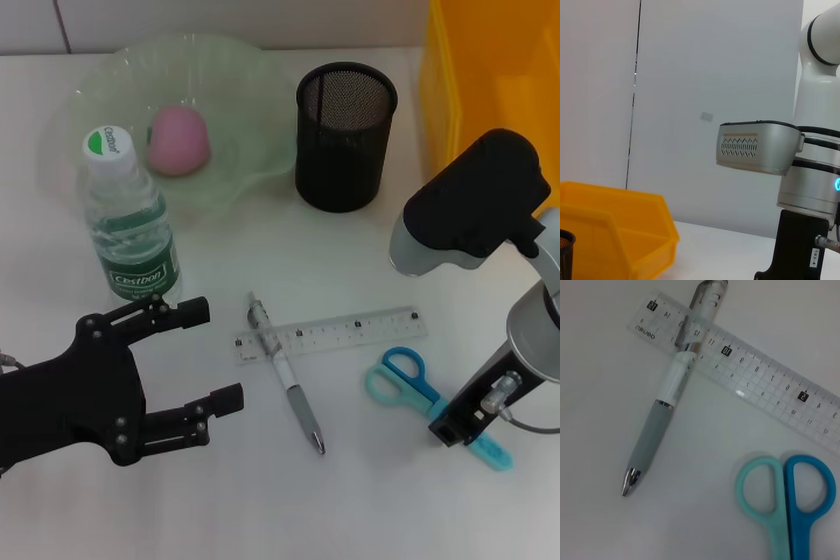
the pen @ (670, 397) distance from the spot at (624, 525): 0.074m.
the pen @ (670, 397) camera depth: 0.198m.
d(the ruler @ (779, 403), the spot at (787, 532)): 0.069m.
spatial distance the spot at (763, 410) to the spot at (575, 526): 0.121m.
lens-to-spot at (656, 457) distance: 0.198m.
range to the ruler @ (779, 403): 0.198m.
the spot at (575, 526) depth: 0.194m.
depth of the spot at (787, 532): 0.182m.
